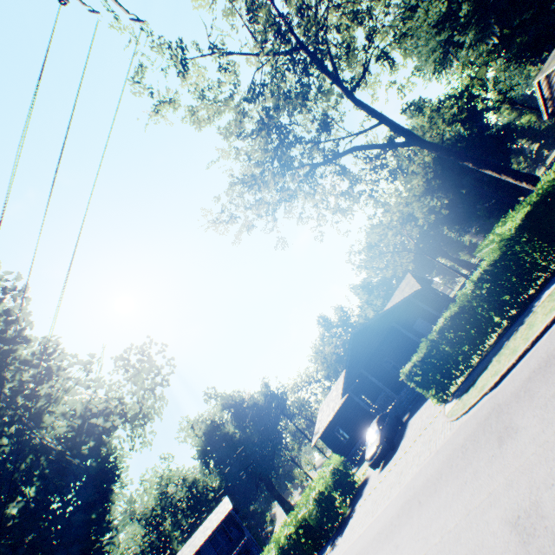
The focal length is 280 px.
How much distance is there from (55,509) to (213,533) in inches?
1157

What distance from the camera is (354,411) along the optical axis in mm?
29672

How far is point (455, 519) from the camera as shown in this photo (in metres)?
6.24

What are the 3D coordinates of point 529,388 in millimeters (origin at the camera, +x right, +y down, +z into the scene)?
(6415, 2838, 7066)

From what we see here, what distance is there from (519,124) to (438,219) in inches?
2164

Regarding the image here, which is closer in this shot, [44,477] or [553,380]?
[553,380]

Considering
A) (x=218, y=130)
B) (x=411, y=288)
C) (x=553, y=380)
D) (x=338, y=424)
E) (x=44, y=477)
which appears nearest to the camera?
(x=553, y=380)

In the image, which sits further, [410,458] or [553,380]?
[410,458]

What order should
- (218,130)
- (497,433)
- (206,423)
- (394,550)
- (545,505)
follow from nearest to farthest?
1. (545,505)
2. (497,433)
3. (394,550)
4. (218,130)
5. (206,423)

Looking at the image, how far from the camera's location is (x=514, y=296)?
38.2 ft

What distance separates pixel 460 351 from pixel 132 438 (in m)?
18.3

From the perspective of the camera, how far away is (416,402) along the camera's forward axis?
2044 cm

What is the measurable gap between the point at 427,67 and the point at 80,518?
2407 inches

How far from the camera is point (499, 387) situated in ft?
29.1

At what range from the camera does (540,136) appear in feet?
243

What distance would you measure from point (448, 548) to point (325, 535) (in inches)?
562

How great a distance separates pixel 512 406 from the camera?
7.25 meters

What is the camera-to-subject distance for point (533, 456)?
17.3ft

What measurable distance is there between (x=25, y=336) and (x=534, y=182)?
2289 cm

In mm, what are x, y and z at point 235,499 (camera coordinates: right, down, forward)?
(-10467, 55358, 69062)

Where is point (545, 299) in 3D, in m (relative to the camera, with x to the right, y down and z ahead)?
(9.49, 0.78, 9.84)

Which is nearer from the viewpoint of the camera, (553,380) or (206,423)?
(553,380)

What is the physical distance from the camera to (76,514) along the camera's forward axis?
11180 mm
